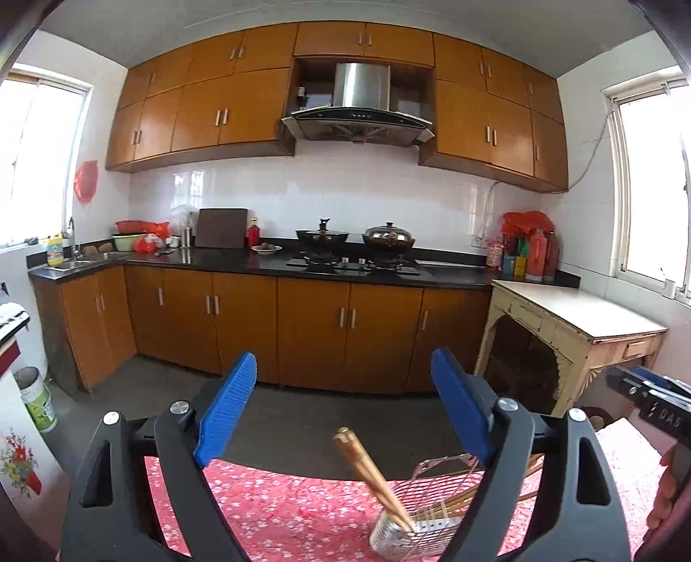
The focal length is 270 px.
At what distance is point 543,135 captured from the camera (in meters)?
1.27

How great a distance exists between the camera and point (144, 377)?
4.220 ft

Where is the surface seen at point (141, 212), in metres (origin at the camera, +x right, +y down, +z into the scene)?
(-1.813, -0.607, 1.818)

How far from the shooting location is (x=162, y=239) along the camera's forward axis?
1.73 m

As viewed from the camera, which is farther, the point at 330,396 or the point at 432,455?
the point at 330,396

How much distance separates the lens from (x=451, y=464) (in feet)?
3.10

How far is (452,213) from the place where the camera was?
5.867ft

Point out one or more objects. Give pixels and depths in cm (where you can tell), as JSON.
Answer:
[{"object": "light wooden chopsticks", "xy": [371, 471], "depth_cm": 18.6}, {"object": "steel range hood", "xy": [360, 97], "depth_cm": 133.2}, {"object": "black counter", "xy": [215, 261], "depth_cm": 142.7}, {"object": "wire basket", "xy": [426, 509]}]

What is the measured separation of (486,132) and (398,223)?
0.89 m

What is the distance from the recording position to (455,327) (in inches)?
54.08

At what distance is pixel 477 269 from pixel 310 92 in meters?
1.77

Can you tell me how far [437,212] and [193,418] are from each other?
193.9 cm

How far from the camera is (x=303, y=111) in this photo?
1.24 meters

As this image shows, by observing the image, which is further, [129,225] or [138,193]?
[138,193]

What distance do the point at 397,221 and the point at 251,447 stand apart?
1640 mm

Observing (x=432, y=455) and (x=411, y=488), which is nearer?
(x=411, y=488)

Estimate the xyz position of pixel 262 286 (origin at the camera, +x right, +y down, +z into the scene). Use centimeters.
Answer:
(-42.8, 3.0, 134.1)

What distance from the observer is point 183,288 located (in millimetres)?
1355
